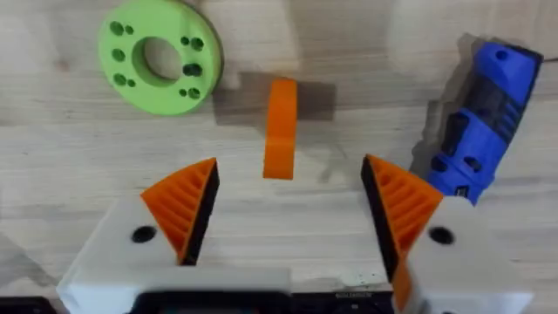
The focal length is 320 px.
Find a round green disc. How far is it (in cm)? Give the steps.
Position in the image: (144, 20)
Endpoints: (100, 57), (221, 57)
Span in the image = 221 - 100 = 121 px
Real span ~ 9.0 cm
Distance from the camera = focal length * real span / span in the image = 320 * 9.0 / 121 = 23.8 cm
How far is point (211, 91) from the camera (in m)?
0.258
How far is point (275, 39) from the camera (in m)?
0.249
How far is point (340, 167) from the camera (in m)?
0.304
